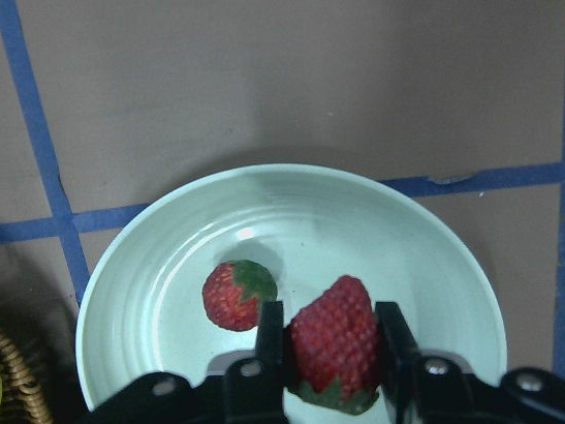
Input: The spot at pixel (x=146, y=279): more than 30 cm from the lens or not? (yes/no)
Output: no
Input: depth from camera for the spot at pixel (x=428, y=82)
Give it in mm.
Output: about 203 mm
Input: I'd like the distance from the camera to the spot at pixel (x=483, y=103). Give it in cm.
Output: about 20.4 cm
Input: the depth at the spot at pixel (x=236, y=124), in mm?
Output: about 213 mm
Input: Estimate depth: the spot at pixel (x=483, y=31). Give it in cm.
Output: about 19.5 cm
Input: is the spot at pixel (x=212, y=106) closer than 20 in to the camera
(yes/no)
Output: yes
